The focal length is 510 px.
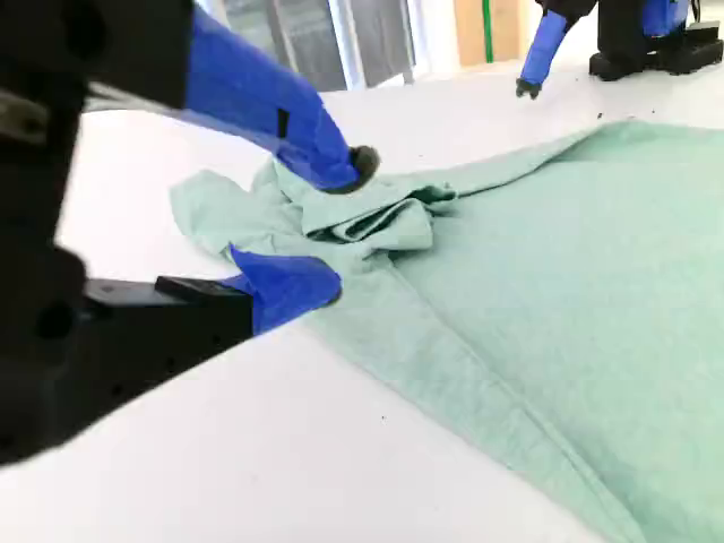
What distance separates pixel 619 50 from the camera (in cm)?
51.2

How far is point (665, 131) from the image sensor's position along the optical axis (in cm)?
36.4

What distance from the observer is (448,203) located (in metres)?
0.35

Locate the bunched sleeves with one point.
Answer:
[363,222]

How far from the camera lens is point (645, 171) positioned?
327mm
